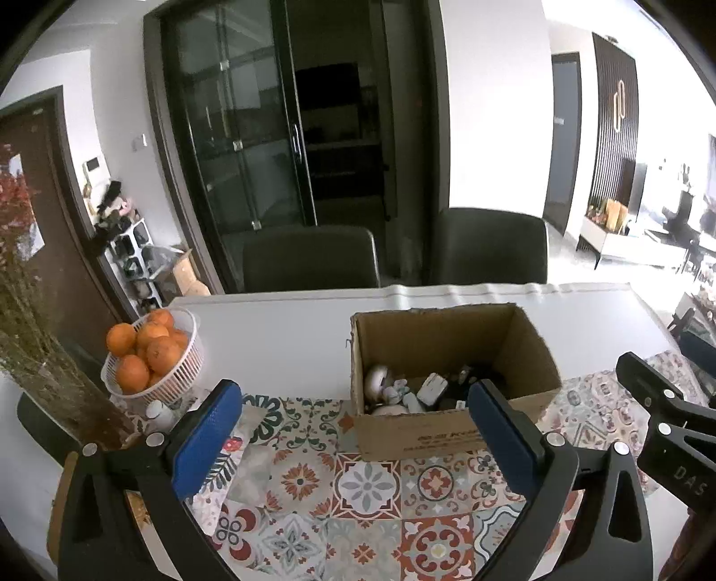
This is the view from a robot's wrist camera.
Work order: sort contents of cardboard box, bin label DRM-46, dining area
**For this image, determine the depth of pixel <436, 309>.**
Approximately 35.0 cm.

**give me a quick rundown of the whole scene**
It's a home interior seen over a table with a white cover and a patterned tile-style mat, with an open cardboard box of assorted items and a basket of orange fruit on it. Two dark chairs sit on the far side, in front of a dark-framed glass sliding door. Black gripper arms with blue pads reach in from the bottom, and a bright living area is visible on the right.

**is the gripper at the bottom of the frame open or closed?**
Open, jaws apart

**The table at <278, 330> is how far from the camera?**
I'd estimate 57.0 cm.

**What is the distance between the camera and pixel <424, 144>?**
Depth: 130.6 cm.

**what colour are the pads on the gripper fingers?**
Blue

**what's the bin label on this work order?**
DRM-46

